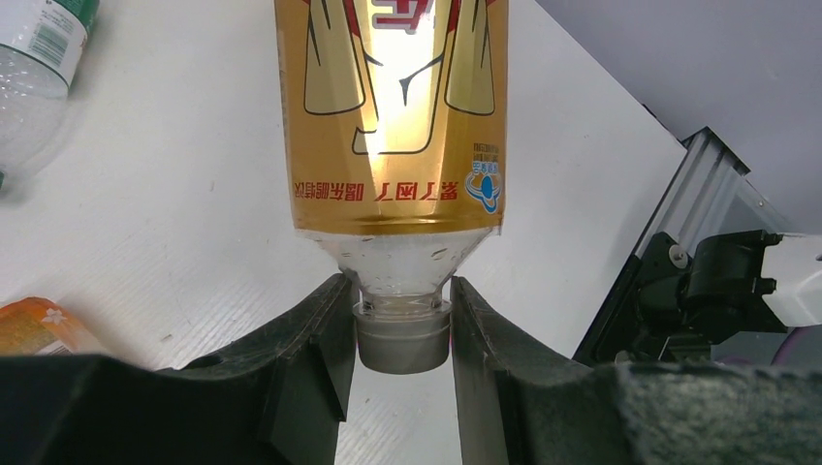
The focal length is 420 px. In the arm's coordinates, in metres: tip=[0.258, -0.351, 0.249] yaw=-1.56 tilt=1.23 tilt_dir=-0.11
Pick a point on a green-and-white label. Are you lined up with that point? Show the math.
Green-and-white label: pixel (44, 24)
Spot straight below the gripper: (403, 283)
Gap right in the picture ≈ -0.232 m
Gap up in the picture ≈ 0.216 m
Picture right, in the arm's axes = (cos(yaw), sin(yaw)) = (cos(-1.56), sin(-1.56)) = (0.011, -1.000)
Picture up, in the arm's axes = (-sin(yaw), cos(yaw)) = (1.000, 0.011)
Move = gap right × picture right + gap up × picture up = -0.232 × (0.011, -1.000) + 0.216 × (1.000, 0.011) = (0.213, 0.234) m
Goal = tip + move = (0.258, -0.351) + (0.213, 0.234) = (0.471, -0.117) m
Length of the move = √(0.213² + 0.234²) = 0.316 m
Lined up (within 0.02 m)? 0.316 ≥ 0.02, so no
